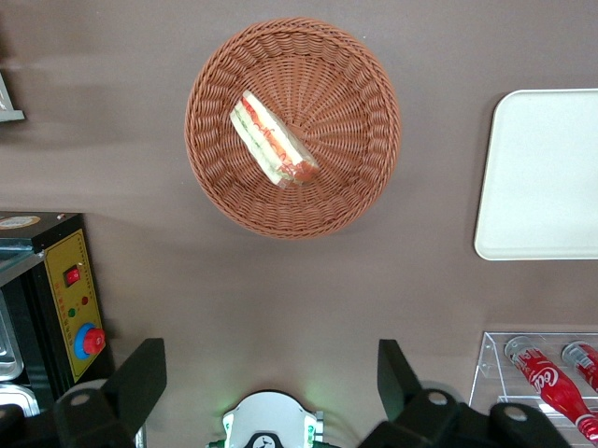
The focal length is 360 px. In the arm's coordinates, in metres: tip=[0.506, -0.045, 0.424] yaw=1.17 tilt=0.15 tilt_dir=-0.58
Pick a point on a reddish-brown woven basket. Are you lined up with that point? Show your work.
Reddish-brown woven basket: pixel (308, 70)
Going straight down, the gripper lands at: (298, 181)
Gap right in the image ≈ 0.015 m
Gap up in the image ≈ 0.153 m
Image right, in the arm's axes = (cos(yaw), sin(yaw)) = (cos(1.17), sin(1.17)) = (0.390, 0.921)
Image up, in the arm's axes = (-sin(yaw), cos(yaw)) = (-0.921, 0.390)
Move = gap right × image right + gap up × image up = 0.015 × (0.390, 0.921) + 0.153 × (-0.921, 0.390) = (-0.135, 0.073) m
Target = tip + move = (0.506, -0.045) + (-0.135, 0.073) = (0.371, 0.028) m
Distance to move = √((-0.135)² + 0.073²) = 0.153 m
Lined up (within 0.02 m)? 0.153 ≥ 0.02, so no
